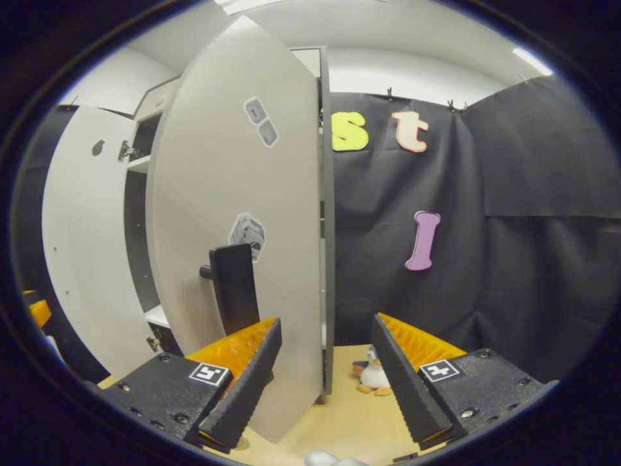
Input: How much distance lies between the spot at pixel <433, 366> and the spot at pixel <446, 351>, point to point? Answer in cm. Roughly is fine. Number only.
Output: 2
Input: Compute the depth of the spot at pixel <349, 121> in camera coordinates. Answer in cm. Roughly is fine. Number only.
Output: 84
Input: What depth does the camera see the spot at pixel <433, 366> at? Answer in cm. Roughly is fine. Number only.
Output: 6
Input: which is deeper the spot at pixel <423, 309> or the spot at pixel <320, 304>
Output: spot at pixel <423, 309>
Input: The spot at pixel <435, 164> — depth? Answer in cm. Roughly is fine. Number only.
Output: 82
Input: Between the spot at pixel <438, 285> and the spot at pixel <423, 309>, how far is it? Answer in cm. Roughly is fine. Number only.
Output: 16
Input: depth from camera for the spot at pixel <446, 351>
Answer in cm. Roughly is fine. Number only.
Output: 8
